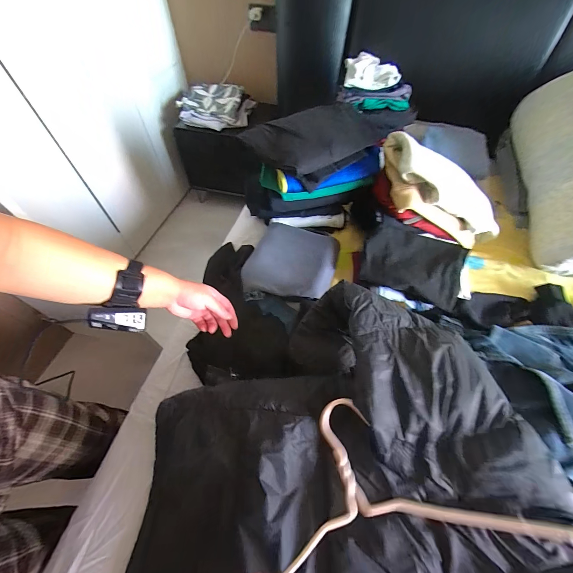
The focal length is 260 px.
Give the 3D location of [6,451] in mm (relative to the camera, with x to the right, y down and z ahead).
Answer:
(-414, 243, 385)

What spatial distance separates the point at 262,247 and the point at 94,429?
1.833ft

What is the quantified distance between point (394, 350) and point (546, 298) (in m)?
0.58

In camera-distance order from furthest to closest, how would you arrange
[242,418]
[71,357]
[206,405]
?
[71,357] → [206,405] → [242,418]

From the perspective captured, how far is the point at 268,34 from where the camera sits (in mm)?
1324

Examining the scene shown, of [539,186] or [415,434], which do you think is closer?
[415,434]

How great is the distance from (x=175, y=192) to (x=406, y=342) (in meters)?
1.61

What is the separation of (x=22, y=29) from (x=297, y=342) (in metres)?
1.74

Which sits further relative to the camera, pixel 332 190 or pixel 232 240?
pixel 232 240

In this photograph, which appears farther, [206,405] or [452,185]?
[452,185]

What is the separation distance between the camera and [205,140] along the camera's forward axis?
138.4 cm

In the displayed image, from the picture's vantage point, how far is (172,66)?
1300mm

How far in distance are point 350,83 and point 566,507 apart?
1.00 metres

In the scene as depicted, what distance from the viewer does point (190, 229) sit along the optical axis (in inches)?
62.70

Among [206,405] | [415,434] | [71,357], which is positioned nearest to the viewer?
[415,434]

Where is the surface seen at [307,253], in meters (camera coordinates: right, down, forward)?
(0.055, -0.085, 0.684)

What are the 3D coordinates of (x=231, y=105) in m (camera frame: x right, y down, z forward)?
(-0.278, -0.917, 1.322)

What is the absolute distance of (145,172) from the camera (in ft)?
4.89

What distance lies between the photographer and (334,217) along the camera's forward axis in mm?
794

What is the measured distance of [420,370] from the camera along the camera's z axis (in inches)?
13.27

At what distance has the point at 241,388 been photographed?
1.498 feet

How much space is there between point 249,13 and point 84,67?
81.2 centimetres

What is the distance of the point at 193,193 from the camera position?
1.63 meters
